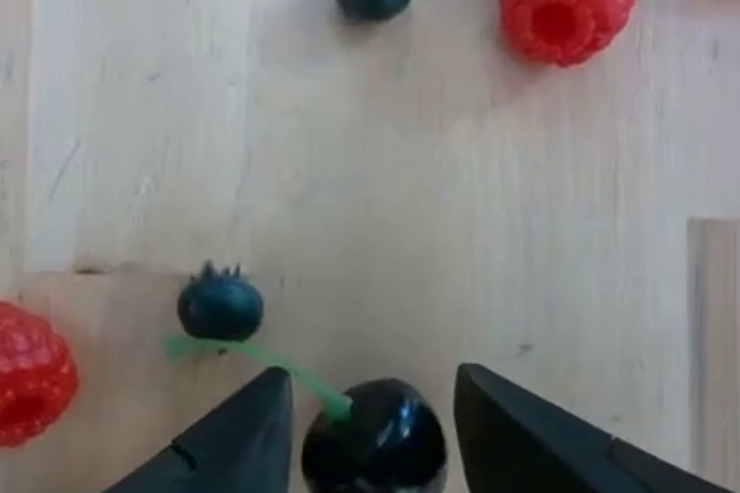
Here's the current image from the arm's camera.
Moving the raspberry at <2, 372> over to the dark cherry at <373, 451> requires a horizontal shift in the frame to the right.
To place the raspberry at <2, 372> at the blueberry at <218, 303>, the robot would have to move it horizontally to the right in the image.
Vertical direction in the photo, the raspberry at <2, 372> to the dark cherry at <373, 451>: down.
For the dark cherry at <373, 451> versus the blueberry at <218, 303> in the camera frame, the vertical direction is down.
